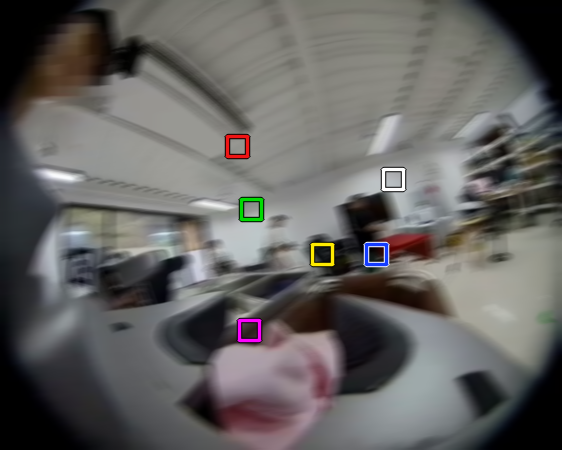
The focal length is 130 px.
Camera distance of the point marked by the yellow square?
7.0 ft
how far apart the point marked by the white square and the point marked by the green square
14.3 ft
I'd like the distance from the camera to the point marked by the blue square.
6.1 ft
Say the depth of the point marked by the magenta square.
0.7 ft
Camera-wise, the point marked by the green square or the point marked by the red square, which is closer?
The point marked by the red square
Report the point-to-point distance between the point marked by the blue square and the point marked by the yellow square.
2.9 ft
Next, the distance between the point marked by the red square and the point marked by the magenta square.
8.0 ft
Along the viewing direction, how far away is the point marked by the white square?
9.3 ft
